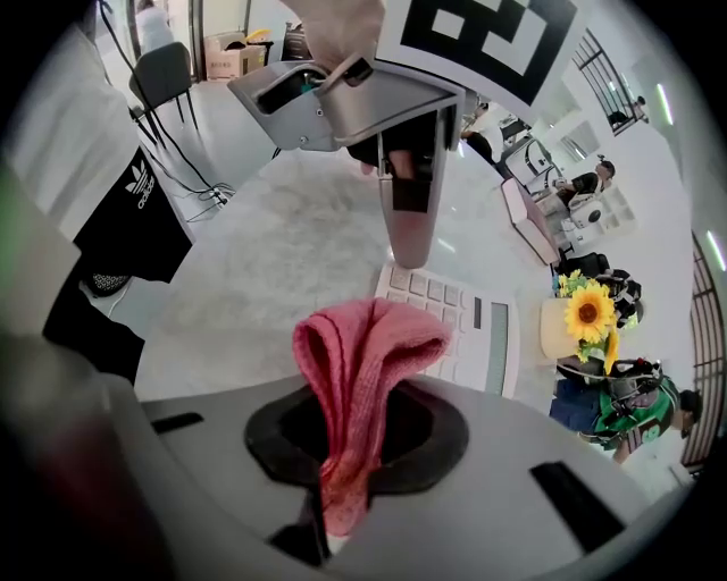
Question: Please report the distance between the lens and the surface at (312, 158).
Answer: 6.3 inches, roughly.

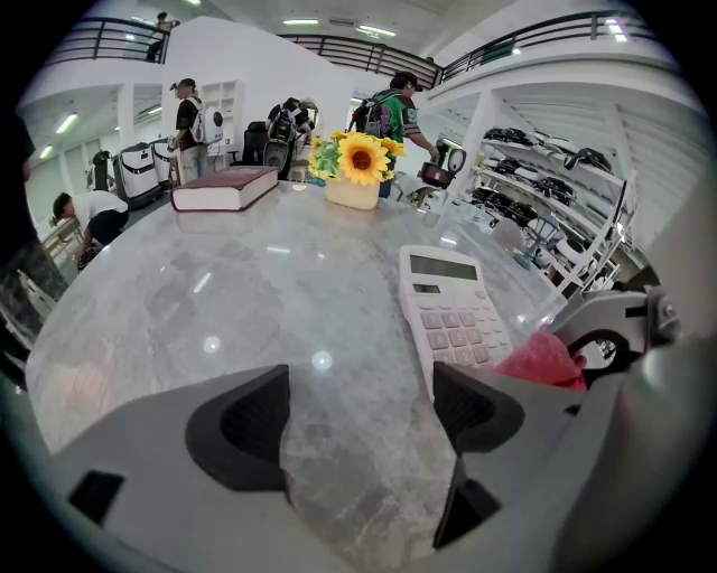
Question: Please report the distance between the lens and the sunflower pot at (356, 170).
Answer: 11.1 inches, roughly.

